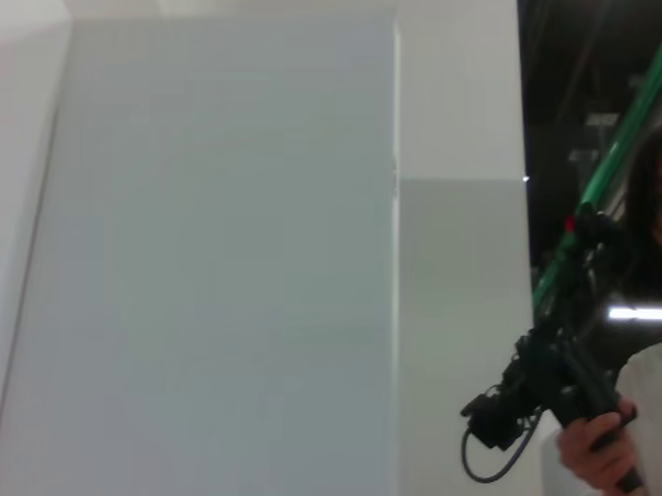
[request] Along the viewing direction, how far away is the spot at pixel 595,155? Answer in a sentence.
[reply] The distance between the camera and the spot at pixel 595,155 comes out to 4.95 m.
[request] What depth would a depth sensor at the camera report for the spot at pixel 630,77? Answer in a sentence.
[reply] The spot at pixel 630,77 sits 4.64 m from the camera.
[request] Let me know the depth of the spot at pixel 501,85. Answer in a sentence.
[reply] Seen from the camera, the spot at pixel 501,85 lies at a depth of 2.19 m.
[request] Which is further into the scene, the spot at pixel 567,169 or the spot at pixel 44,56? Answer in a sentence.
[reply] In terms of distance to the camera, between the spot at pixel 567,169 and the spot at pixel 44,56 the larger belongs to the spot at pixel 567,169.
